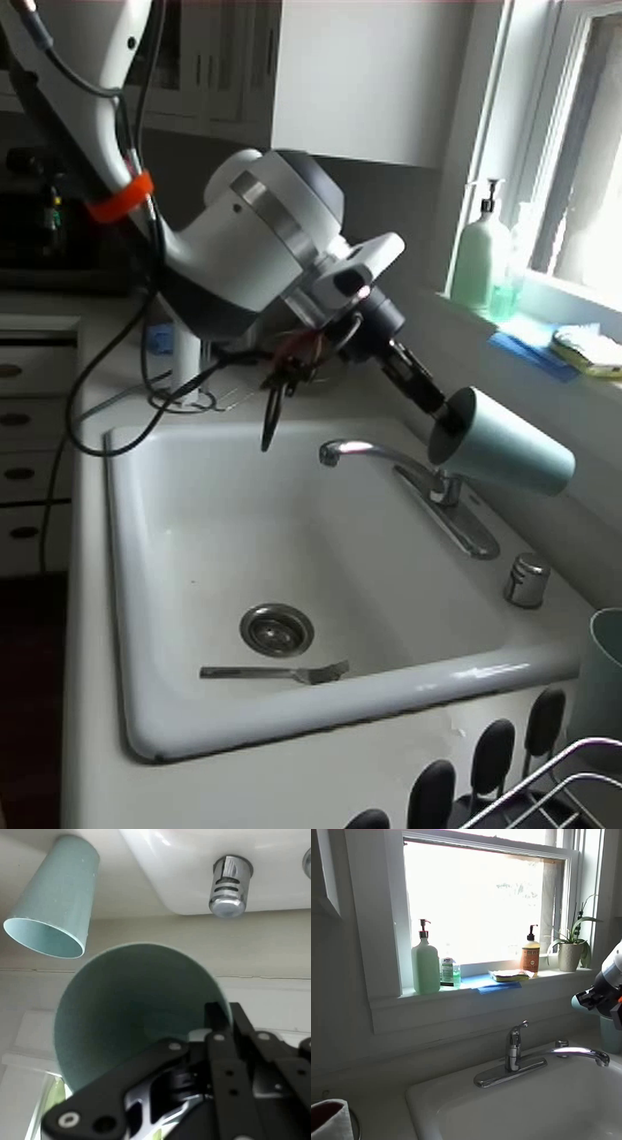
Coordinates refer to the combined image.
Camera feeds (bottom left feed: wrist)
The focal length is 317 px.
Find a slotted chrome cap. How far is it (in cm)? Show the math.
Pixel: (230, 887)
Endpoints: (227, 917), (235, 855)
Size in the image = sqrt((235 - 227)^2 + (917 - 855)^2) = 63 px
Physical size: about 6.7 cm
Distance = focal length * physical size / size in the image = 317 * 6.7 / 63 = 33.7 cm
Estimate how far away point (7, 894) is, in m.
0.533
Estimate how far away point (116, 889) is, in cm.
46.1
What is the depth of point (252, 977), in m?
0.416
